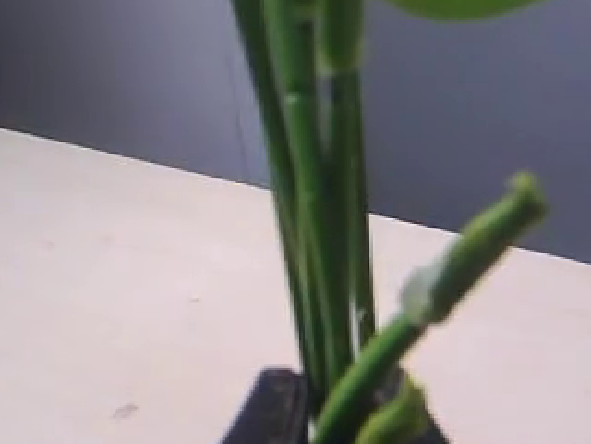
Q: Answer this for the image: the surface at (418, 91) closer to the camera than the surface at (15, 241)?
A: No
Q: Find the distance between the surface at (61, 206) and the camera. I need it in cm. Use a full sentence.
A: The z-distance from the camera to the surface at (61, 206) is 70.6 centimeters.
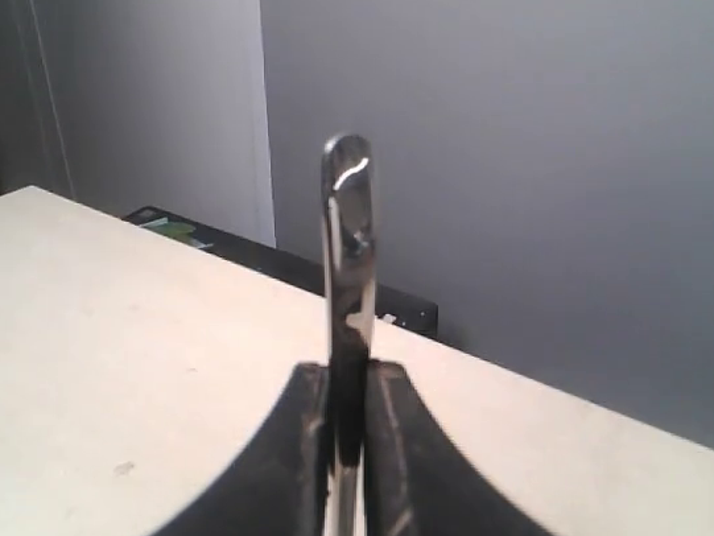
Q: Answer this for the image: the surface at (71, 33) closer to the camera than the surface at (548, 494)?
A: No
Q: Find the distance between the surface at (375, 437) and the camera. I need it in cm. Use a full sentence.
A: The z-distance from the camera to the surface at (375, 437) is 8.9 centimeters.
